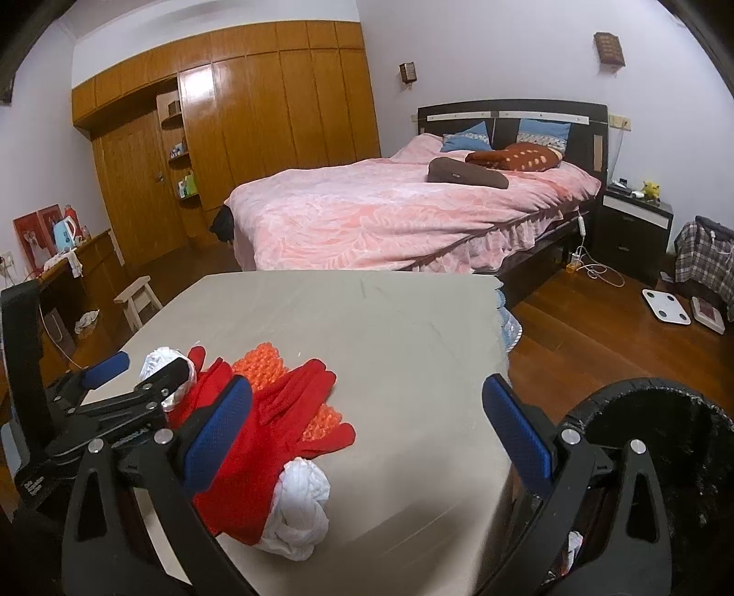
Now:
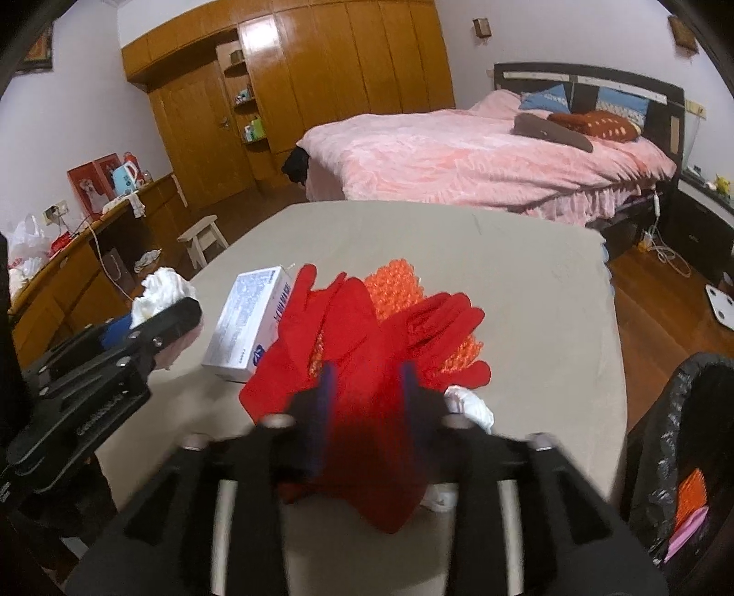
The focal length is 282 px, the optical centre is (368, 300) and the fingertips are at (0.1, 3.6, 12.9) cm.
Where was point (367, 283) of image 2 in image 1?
[234, 367]
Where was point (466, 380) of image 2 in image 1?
[328, 444]
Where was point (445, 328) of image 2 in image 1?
[294, 402]
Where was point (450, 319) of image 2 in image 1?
[297, 394]
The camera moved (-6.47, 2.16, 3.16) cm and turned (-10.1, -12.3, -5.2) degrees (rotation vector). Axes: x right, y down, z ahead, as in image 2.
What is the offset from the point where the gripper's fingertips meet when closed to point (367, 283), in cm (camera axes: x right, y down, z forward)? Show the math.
Same point in image 1: (234, 367)
Lens distortion: too large to triangulate
Depth by eye ≈ 20.4 cm
Right of the camera = (x − centre x) × depth ÷ focal length = (367 − 368) × 20.4 ÷ 282 = -0.1 cm
Down from the camera = (y − centre y) × depth ÷ focal length = (283 − 300) × 20.4 ÷ 282 = -1.2 cm
From the fingertips = (right, down, depth) − fingertips = (-0.1, -1.2, 20.4) − (0.1, 3.6, 12.9) = (-0.2, -4.8, 7.5) cm
If I closed now, would that point be between the fingertips? no
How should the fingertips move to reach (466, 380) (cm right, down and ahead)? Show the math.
Same point in image 1: (328, 444)
Lens distortion: too large to triangulate
Depth by eye ≈ 18.0 cm
Right of the camera ≈ 6.8 cm
Down from the camera ≈ 5.5 cm
From the fingertips = (right, down, depth) − fingertips = (6.8, 5.5, 18.0) − (0.1, 3.6, 12.9) = (6.7, 1.9, 5.1) cm
If I closed now, would that point be between the fingertips? no
